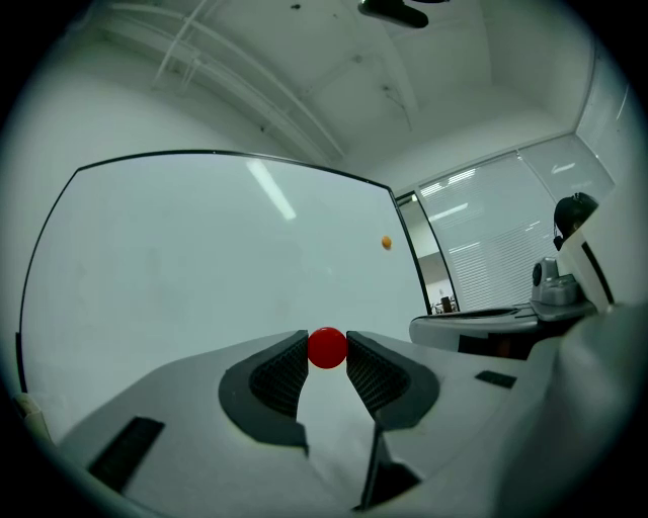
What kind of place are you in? An indoor room, like an office or lab
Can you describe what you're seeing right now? My two ridged black gripper fingers have a round red object between their tips, facing a large whiteboard with a small orange spot on it, in a white room with windows on the right.
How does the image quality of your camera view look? It's a wide fisheye view with dark corners, a slightly greenish tint and fairly soft detail.
I want the depth gap: how far behind the point near <326, 347> is the surface at <428, 149>, in m? Digits only. 1.300
Let me know the depth of the surface at <331, 377>. In m, please. Digits only. 0.211
Please report the distance between the lens and the whiteboard near <204, 264>. In m, please. Digits only. 0.209
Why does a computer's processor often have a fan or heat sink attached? It carries away the heat the processor makes so that it doesn't overheat.
